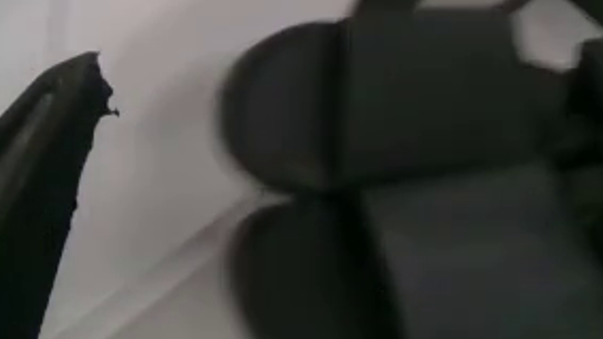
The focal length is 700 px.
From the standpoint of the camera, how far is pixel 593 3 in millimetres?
1364

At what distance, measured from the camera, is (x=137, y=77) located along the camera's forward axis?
1.198 feet

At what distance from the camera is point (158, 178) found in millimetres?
458

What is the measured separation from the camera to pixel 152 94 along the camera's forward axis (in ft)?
1.27

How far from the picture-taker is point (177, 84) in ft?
1.32

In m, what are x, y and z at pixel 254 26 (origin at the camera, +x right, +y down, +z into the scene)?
(-0.032, -0.092, 0.440)

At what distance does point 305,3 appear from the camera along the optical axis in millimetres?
484

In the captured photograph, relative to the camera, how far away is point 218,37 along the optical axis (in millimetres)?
408

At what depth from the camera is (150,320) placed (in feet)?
2.54

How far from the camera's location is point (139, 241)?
1.647ft
